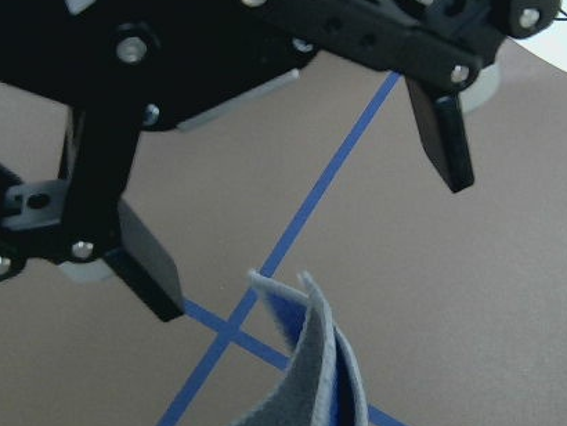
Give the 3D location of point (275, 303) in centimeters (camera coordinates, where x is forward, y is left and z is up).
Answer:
(25.1, 0.3, -3.5)

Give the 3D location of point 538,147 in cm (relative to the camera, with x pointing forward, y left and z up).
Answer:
(57.1, -22.9, 5.9)

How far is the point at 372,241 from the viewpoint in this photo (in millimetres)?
503

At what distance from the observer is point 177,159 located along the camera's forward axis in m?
0.53

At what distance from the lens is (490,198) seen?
53.6cm

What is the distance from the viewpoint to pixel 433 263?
0.50 meters

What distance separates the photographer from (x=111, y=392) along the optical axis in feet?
1.39

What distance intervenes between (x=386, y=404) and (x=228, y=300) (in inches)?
5.13

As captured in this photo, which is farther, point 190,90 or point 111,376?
point 111,376

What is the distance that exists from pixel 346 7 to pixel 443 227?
0.41 metres

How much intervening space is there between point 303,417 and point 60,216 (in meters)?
0.08

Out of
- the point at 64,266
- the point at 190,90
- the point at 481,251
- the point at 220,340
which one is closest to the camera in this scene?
the point at 190,90

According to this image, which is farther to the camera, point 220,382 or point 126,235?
point 220,382

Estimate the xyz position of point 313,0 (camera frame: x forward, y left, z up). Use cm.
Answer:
(12.3, -0.6, 4.1)

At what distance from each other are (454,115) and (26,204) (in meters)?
0.11

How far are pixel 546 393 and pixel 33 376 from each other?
0.35 meters

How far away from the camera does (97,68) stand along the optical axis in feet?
0.40

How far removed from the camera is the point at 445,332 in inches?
18.33

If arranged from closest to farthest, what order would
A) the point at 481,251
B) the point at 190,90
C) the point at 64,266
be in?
the point at 190,90
the point at 64,266
the point at 481,251

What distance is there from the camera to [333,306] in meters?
0.47

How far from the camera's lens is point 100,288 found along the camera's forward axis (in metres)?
0.46

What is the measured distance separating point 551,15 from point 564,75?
0.53 metres

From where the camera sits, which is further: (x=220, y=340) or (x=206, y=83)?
(x=220, y=340)
